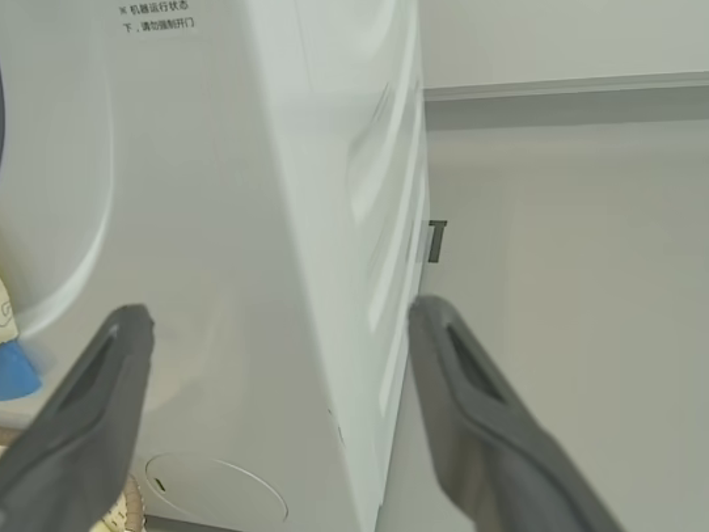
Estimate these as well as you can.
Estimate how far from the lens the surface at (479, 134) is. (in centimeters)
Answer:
93.2
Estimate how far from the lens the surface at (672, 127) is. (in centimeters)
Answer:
88.7
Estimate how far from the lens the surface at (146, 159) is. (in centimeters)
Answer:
26.5
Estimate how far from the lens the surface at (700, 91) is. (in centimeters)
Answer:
94.0
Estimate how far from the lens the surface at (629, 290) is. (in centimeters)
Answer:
68.0
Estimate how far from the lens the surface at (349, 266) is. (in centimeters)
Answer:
37.1
